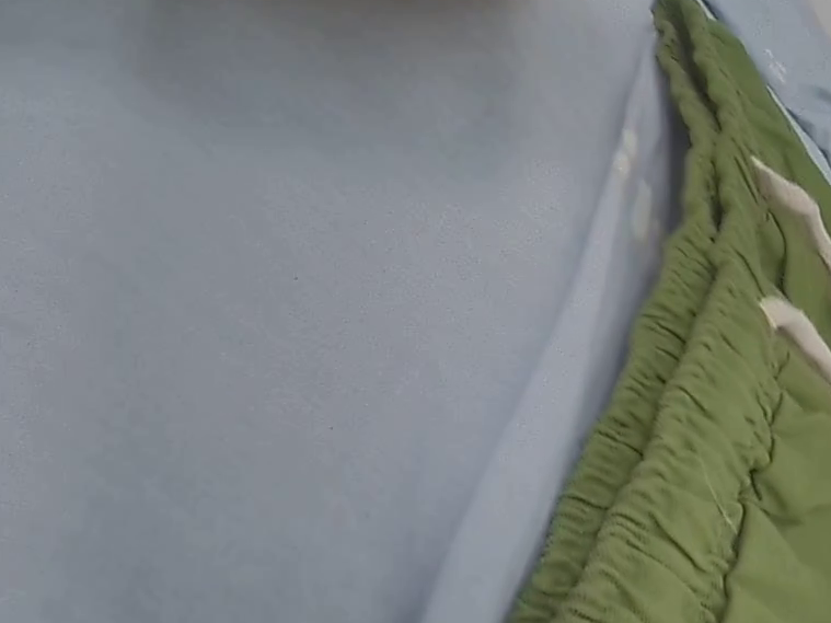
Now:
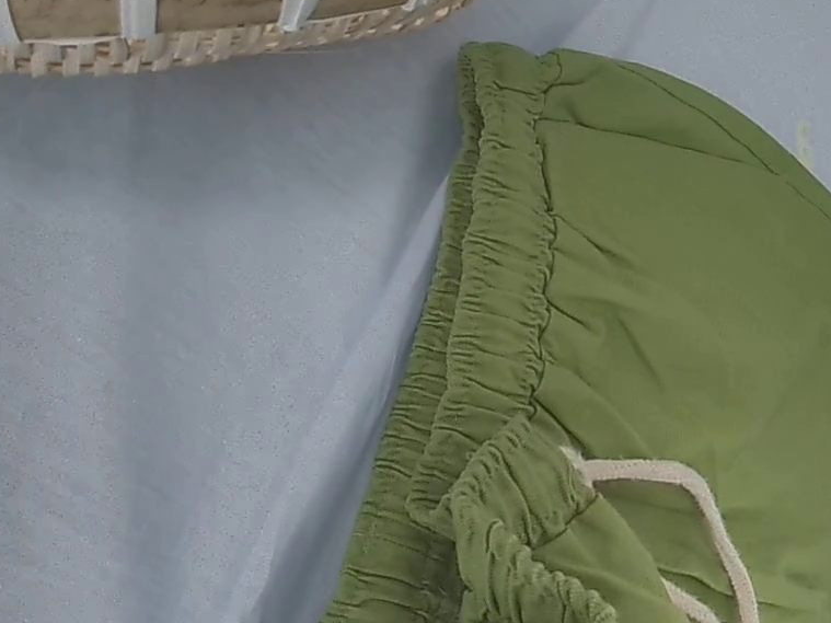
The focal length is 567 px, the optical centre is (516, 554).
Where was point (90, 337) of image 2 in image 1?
[26, 287]
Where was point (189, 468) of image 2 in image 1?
[236, 569]
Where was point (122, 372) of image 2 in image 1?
[87, 360]
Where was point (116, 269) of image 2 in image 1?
[95, 182]
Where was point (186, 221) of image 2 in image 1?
[226, 137]
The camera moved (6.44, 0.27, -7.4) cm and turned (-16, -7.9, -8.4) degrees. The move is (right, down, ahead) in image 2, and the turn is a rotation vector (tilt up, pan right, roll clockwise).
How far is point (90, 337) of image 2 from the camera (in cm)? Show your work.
Match in image 1: (26, 287)
Lens distortion: too large to triangulate
Estimated depth ≈ 12.0 cm
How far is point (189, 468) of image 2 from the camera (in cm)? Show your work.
Match in image 1: (236, 569)
Lens distortion: too large to triangulate
Estimated depth ≈ 13.9 cm
